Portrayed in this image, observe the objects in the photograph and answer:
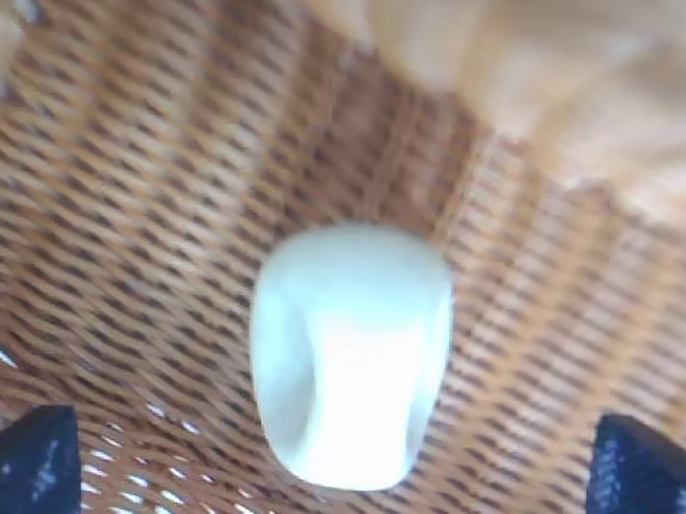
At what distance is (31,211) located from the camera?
0.217 m

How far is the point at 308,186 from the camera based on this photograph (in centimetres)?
21.2

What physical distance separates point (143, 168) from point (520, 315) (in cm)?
11.8

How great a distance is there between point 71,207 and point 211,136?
0.046m

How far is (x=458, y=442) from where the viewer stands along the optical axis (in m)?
0.234

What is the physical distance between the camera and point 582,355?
0.226m

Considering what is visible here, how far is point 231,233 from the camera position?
216 millimetres

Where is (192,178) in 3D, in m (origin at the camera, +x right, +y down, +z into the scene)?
(-0.043, -0.022, 0.213)

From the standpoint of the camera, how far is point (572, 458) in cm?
23.4

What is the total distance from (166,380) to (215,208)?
0.188 feet

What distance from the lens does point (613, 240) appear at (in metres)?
0.219

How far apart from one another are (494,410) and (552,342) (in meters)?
0.028

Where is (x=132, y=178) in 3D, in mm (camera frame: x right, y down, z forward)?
(-60, -22, 213)

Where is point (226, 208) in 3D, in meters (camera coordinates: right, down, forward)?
(-0.034, -0.014, 0.215)

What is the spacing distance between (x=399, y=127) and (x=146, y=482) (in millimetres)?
133

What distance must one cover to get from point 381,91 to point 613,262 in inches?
3.35

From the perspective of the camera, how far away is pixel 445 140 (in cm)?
20.8

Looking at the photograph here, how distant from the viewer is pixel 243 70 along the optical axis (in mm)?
204
